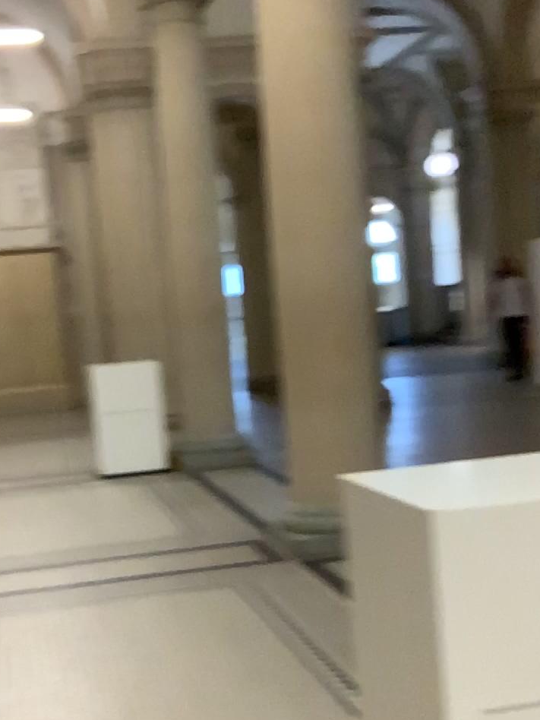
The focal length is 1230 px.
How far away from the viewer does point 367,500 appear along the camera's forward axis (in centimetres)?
273

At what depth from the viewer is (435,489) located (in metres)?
2.62

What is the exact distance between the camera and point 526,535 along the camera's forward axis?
2.46 metres

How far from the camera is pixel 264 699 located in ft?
14.3
